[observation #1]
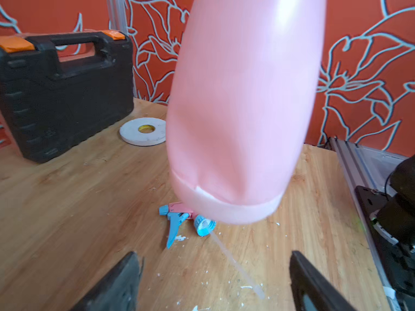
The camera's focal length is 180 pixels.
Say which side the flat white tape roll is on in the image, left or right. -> left
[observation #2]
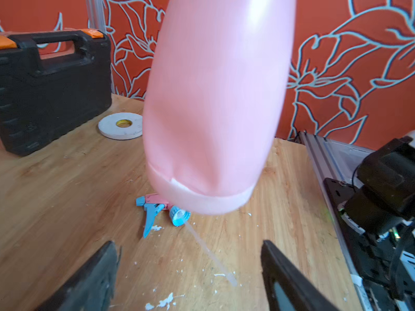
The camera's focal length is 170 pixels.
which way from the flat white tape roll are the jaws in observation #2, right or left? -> right
